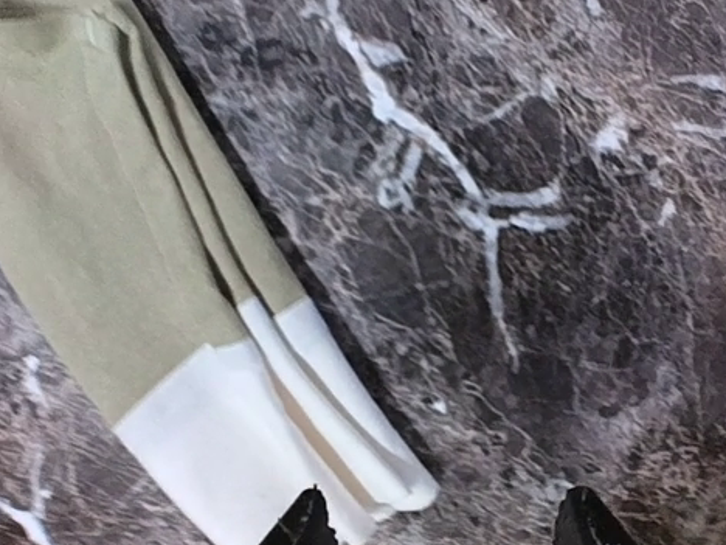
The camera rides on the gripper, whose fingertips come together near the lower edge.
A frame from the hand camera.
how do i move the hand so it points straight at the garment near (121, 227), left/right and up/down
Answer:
The offset is 96 millimeters left and 39 millimeters up.
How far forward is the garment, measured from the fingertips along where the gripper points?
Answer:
67 millimeters more.
